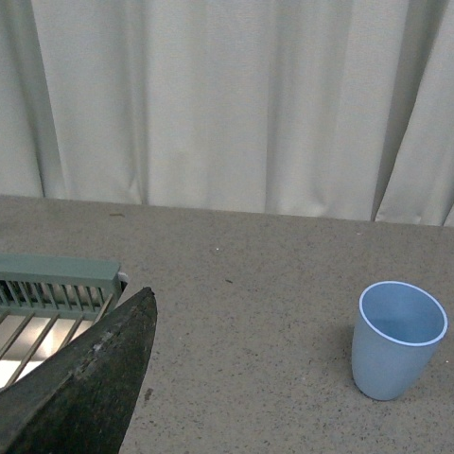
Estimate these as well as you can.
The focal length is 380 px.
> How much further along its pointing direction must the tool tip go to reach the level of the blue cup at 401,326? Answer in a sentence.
The gripper's remaining advance to be level with the blue cup at 401,326 is 20.6 cm.
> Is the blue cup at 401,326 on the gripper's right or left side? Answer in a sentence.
With respect to the fingers, the blue cup at 401,326 is located on the right.
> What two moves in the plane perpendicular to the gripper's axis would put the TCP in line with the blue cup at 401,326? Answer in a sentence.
Aligning the claw with the blue cup at 401,326 in the tool frame takes 11.9 cm right and 20.8 cm down.
